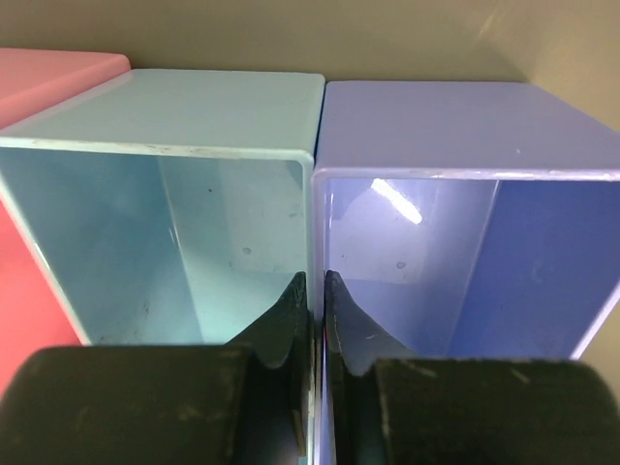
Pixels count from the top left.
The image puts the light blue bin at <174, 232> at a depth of 21.3 cm.
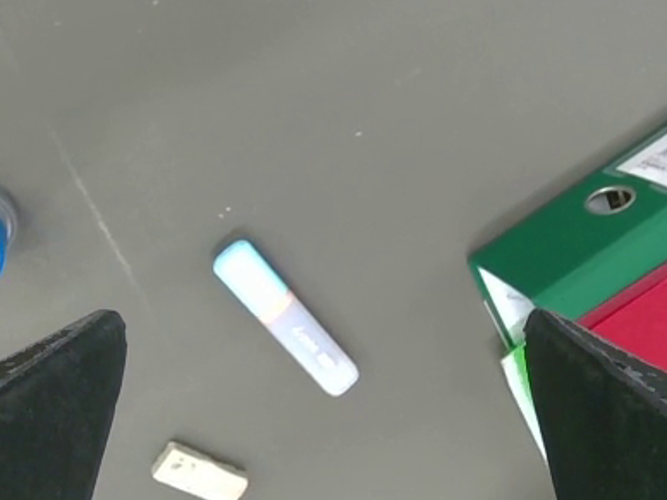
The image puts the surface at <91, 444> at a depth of 13.0 cm.
